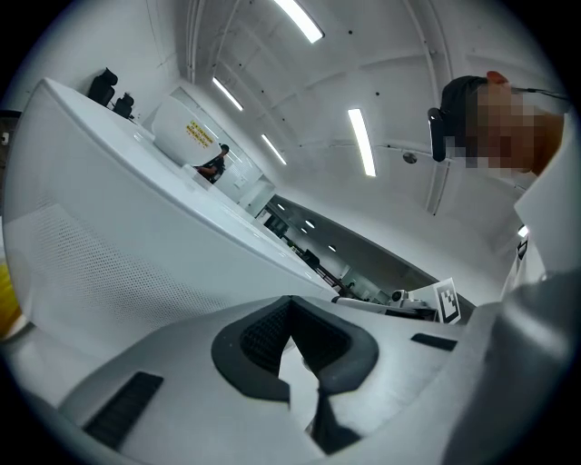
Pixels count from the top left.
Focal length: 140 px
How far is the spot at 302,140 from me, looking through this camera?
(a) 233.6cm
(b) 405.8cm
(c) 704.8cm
(b) 405.8cm
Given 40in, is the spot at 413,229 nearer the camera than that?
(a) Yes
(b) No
(b) No
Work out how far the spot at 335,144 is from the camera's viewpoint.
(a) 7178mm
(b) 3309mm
(b) 3309mm
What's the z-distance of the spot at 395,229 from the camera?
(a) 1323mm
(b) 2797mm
(b) 2797mm
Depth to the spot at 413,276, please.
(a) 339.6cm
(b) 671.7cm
(a) 339.6cm
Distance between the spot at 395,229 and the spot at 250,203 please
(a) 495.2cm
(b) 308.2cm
(a) 495.2cm
